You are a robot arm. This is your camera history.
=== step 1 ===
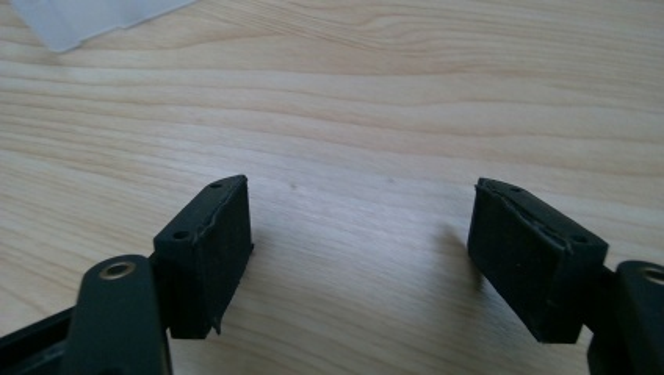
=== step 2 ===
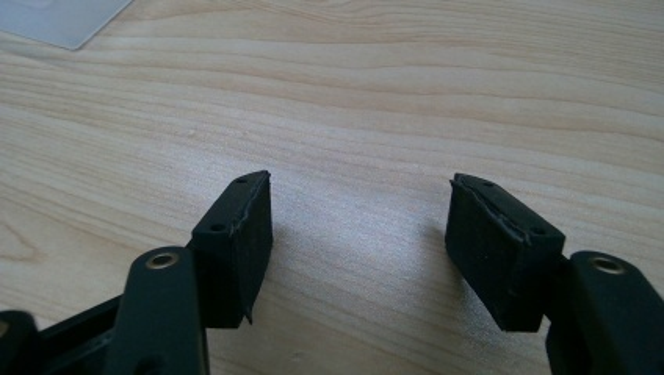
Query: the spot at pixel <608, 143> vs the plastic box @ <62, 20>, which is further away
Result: Of the spot at pixel <608, 143> and the plastic box @ <62, 20>, the one farther from the camera is the plastic box @ <62, 20>.
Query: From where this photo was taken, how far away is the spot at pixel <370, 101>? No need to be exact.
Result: The range from the camera to the spot at pixel <370, 101> is 5 inches.
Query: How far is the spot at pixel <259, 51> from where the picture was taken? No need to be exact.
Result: The depth at the spot at pixel <259, 51> is 6 inches.
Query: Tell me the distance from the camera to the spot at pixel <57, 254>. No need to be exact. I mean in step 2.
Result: Measured from the camera, the spot at pixel <57, 254> is 4 inches away.
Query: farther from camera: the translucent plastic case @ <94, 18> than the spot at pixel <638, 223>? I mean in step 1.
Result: yes
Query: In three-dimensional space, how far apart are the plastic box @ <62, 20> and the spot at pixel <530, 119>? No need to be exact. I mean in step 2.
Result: The plastic box @ <62, 20> and the spot at pixel <530, 119> sit about 9 inches from each other.
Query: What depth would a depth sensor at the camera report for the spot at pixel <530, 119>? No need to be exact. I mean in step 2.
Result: From where the picture was taken, the spot at pixel <530, 119> is about 5 inches away.
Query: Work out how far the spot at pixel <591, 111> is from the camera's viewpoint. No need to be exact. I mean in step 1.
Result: The spot at pixel <591, 111> sits 5 inches from the camera.
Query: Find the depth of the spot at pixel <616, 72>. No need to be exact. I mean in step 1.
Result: The distance between the camera and the spot at pixel <616, 72> comes out to 6 inches.
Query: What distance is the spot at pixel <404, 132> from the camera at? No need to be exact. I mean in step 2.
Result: The spot at pixel <404, 132> is at a depth of 5 inches.
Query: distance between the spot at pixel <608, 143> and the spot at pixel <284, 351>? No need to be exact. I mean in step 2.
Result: From the spot at pixel <608, 143> to the spot at pixel <284, 351> it is 5 inches.
